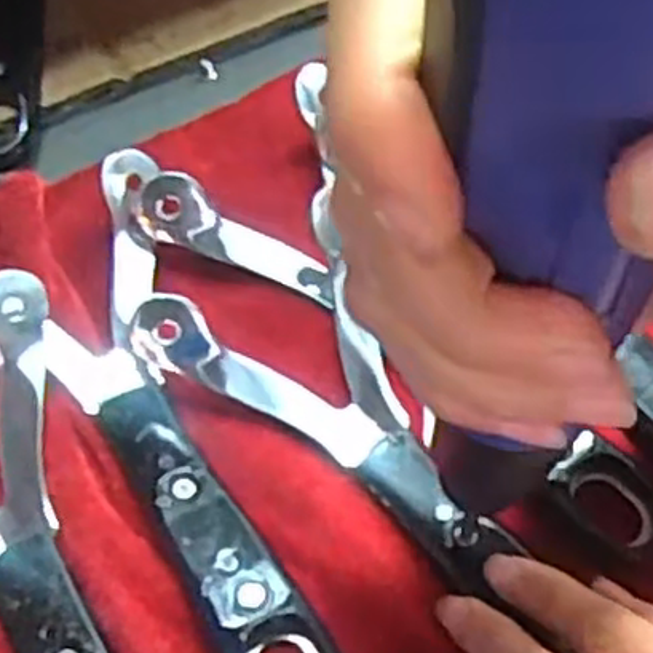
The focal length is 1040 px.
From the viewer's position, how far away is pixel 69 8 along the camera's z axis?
435 millimetres

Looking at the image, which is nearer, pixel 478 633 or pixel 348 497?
pixel 478 633

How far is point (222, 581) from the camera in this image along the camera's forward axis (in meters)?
0.30

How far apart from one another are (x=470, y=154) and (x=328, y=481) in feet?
0.63

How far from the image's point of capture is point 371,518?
321 mm

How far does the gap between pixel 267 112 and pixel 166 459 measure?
0.495ft

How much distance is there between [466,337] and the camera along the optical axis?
0.17 meters

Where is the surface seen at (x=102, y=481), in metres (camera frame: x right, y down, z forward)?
(-0.071, 0.049, 0.328)

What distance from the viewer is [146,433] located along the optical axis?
33.3cm

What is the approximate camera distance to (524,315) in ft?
0.55

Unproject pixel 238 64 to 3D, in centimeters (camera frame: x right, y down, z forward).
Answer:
(-3.5, -10.6, 43.1)

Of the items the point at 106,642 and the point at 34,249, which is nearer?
the point at 106,642

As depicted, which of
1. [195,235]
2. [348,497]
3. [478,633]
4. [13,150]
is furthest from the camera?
[13,150]

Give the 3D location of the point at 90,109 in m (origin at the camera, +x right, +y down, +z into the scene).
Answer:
(-0.093, -0.085, 0.417)

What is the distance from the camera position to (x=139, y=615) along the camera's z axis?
303 millimetres

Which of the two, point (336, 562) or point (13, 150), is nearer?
point (336, 562)

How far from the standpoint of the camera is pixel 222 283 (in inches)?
14.34

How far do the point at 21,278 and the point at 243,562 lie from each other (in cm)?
11.6

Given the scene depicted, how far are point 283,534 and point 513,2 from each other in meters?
0.22

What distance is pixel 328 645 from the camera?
294 mm

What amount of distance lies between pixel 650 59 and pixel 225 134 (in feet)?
0.92

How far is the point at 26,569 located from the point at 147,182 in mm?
137

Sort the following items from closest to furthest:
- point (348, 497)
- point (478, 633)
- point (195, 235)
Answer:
point (478, 633)
point (348, 497)
point (195, 235)
